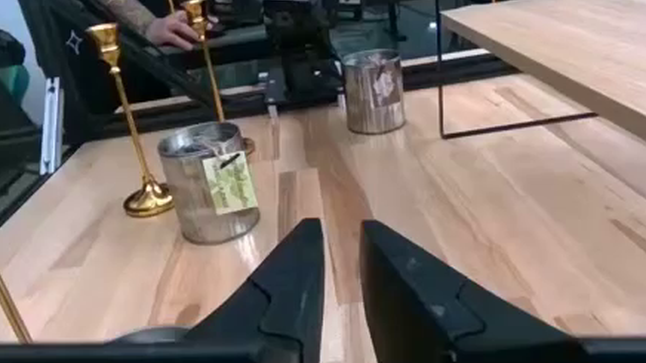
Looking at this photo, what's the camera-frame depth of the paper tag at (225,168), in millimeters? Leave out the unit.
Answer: 404
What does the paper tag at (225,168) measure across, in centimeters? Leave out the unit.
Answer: 3.5
